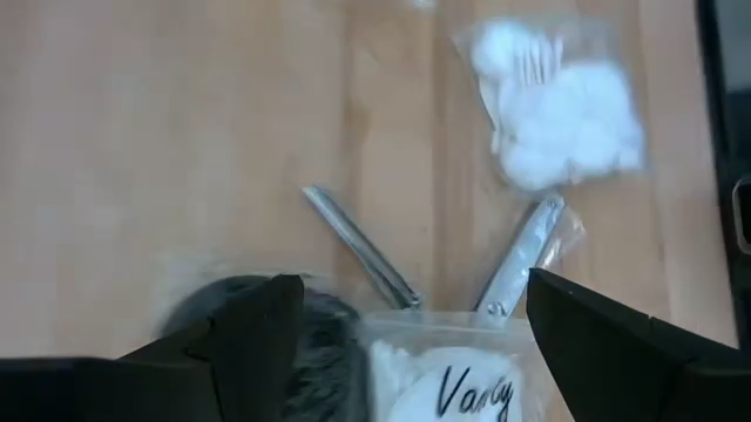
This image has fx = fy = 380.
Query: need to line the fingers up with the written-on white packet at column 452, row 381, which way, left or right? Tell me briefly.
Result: Right, I think.
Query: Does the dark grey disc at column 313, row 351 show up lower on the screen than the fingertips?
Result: Yes.
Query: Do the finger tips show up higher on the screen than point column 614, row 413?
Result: Yes.
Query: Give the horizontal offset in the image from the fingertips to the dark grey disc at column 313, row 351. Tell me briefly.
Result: Roughly 1.5 inches left.
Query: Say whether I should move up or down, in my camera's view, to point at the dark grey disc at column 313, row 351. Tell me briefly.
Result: Nudge it down.
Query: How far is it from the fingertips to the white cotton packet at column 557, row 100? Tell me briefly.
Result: About 5.4 inches.
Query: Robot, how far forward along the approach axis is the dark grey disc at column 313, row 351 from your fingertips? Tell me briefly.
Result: 1.4 inches forward.
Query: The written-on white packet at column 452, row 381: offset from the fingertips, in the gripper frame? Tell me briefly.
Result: You'd move 0.8 inches right, 2.6 inches down and 1.1 inches forward.
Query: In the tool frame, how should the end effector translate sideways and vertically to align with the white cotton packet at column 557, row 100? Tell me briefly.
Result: The gripper should go 3.1 inches right and 1.8 inches up.
